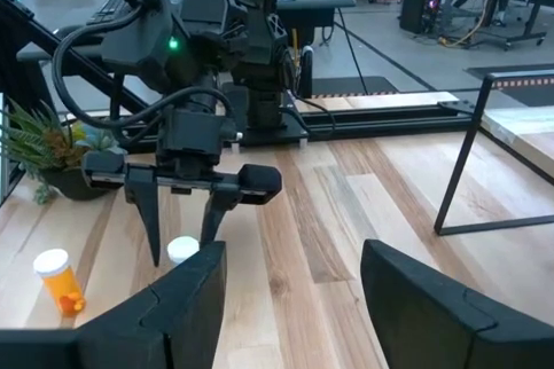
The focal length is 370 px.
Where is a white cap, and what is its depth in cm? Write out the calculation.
Location: (182, 248)
Opposite edges: (168, 257), (194, 239)
Span in pixels = √((194 − 168)² + (257 − 239)²) = 32 px
Real span ≈ 2.6 cm
Depth = focal length × real span ÷ span in pixels = 370 × 2.6 ÷ 32 = 30.1 cm
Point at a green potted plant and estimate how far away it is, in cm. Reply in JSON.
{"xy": [47, 143], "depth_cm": 40.9}
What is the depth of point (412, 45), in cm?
409.0
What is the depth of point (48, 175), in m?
0.437
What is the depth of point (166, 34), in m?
0.295
